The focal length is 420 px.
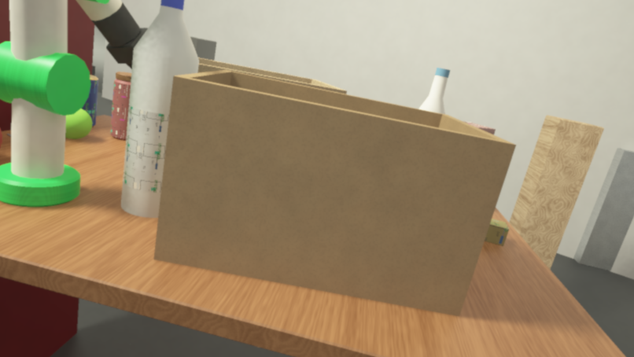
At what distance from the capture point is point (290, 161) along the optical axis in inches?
18.75

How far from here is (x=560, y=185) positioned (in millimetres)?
1834

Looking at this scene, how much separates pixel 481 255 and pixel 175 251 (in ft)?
1.678

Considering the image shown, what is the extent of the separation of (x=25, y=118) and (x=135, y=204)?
179mm

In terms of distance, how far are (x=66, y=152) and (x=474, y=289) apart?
0.776 m

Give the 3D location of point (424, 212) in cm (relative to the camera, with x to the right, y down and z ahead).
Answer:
(12.4, 3.9, 49.1)

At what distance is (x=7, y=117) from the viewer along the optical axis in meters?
0.936

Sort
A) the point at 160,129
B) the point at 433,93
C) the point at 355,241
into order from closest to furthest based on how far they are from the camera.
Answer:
the point at 355,241 → the point at 160,129 → the point at 433,93

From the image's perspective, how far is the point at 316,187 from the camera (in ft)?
1.589

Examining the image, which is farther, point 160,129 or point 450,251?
point 160,129

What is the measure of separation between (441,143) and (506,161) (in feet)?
0.251

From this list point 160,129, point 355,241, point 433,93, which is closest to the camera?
point 355,241

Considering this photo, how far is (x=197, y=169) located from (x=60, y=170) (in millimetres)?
271

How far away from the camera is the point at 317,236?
50.0cm

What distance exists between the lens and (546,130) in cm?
188.0

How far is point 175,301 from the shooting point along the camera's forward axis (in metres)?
0.444

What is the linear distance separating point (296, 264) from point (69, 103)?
0.383m

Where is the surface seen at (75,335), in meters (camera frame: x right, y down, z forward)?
(-0.801, 0.519, 1.401)

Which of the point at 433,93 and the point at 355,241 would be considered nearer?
the point at 355,241

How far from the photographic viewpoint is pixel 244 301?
467mm

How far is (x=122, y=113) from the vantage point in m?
0.959

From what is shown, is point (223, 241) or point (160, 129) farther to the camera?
point (160, 129)

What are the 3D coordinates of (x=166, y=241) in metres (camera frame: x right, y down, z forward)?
(-0.179, 0.074, 0.504)
